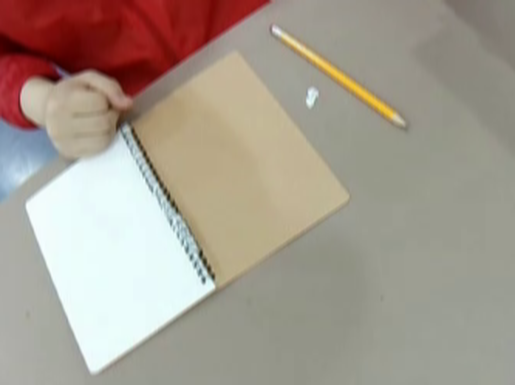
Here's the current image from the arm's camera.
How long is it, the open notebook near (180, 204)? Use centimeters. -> 27.9 cm.
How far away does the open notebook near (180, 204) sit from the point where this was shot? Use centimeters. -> 51.1 cm.
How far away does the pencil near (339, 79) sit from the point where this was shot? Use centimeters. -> 50.1 cm.
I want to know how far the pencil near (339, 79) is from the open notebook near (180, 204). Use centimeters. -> 18.7 cm.
